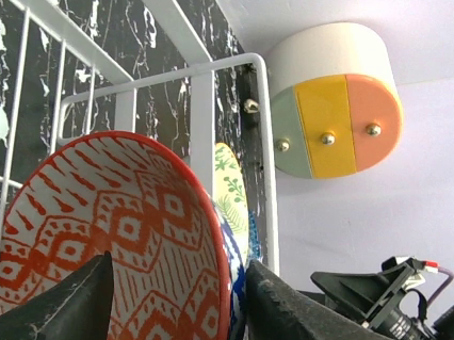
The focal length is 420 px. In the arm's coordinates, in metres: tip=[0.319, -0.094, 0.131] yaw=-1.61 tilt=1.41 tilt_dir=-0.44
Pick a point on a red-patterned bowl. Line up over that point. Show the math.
Red-patterned bowl: at (125, 275)
Spot straight below the gripper: (4, 276)
Gap right in the image ≈ 0.020 m
Gap up in the image ≈ 0.001 m
Image right, in the arm's axes = (cos(yaw), sin(yaw)) = (cos(-1.61), sin(-1.61)) = (-0.039, -0.999)
Image up, in the arm's axes = (-sin(yaw), cos(yaw)) = (0.999, -0.039)
Move = gap right * image right + gap up * image up = 0.020 * (-0.039, -0.999) + 0.001 * (0.999, -0.039) = (0.000, -0.020) m
Target = tip + move = (0.319, -0.094) + (0.000, -0.020) = (0.319, -0.114) m
Distance to move = sqrt(0.000^2 + (-0.020)^2) = 0.02000 m
Lined up before moving (within 0.02 m)? 0.02000 >= 0.02, so no
